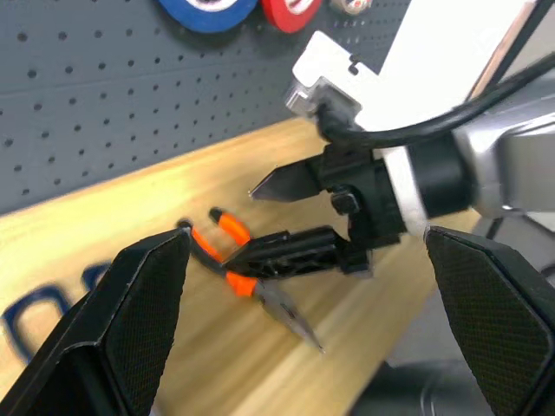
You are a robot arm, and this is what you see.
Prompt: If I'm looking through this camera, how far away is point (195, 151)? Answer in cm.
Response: 43.0cm.

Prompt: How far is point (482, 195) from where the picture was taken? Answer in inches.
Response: 6.0in.

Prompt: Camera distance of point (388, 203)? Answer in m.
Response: 0.168m.

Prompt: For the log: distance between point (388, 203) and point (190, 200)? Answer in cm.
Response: 22.6cm.

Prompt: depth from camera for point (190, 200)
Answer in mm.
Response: 343mm.

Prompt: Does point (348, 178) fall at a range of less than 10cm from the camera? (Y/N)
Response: N.

